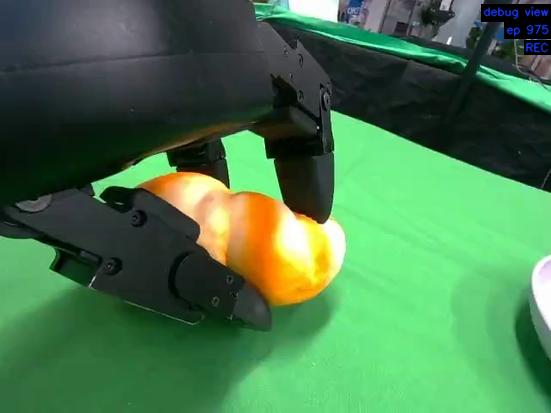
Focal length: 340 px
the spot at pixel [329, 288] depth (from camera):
18.8 cm
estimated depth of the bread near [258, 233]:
12.6 cm
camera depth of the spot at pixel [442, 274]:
22.5 cm
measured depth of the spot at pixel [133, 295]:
8.3 cm
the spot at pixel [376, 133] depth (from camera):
50.4 cm
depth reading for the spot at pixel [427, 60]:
76.6 cm
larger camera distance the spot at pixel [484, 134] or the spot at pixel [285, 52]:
the spot at pixel [484, 134]
